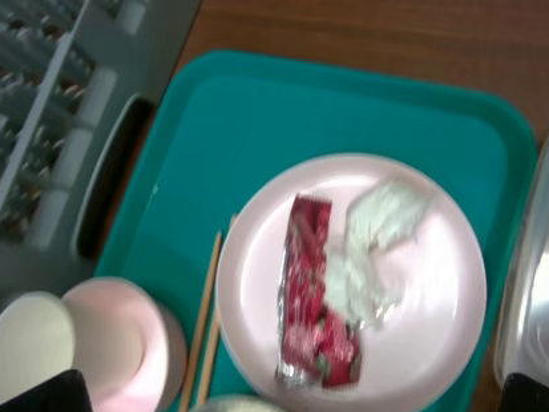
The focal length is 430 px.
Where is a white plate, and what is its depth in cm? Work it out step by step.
Position in the image: (418, 352)
Edge pixels: (217, 291), (485, 291)
Apparent span = 485 - 217 = 268 px
Physical span ≈ 18.6 cm
Depth = focal length * physical span / apparent span = 430 * 18.6 / 268 = 29.8 cm
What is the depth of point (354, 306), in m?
0.294
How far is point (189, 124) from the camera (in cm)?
38.8
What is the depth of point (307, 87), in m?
0.360
